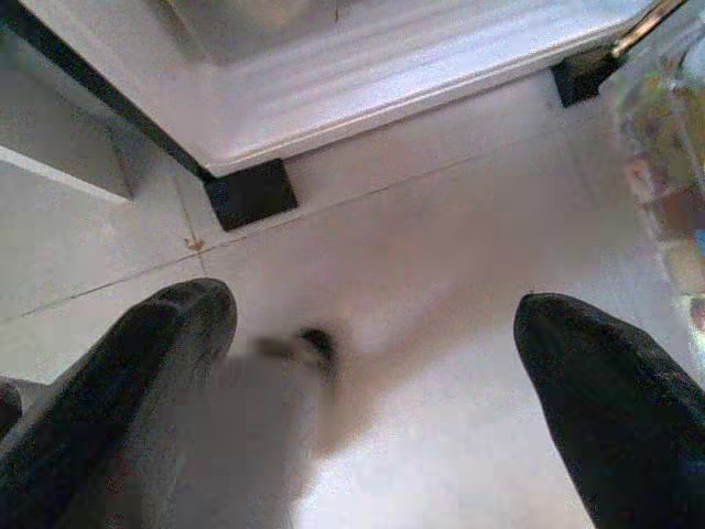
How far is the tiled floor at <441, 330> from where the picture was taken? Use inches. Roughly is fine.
26

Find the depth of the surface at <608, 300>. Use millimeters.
680

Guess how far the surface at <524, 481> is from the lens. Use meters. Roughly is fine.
0.65

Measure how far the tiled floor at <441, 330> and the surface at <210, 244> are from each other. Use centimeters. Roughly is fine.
36

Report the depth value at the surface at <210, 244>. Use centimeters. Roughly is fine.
64

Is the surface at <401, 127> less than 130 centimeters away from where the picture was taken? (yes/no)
yes

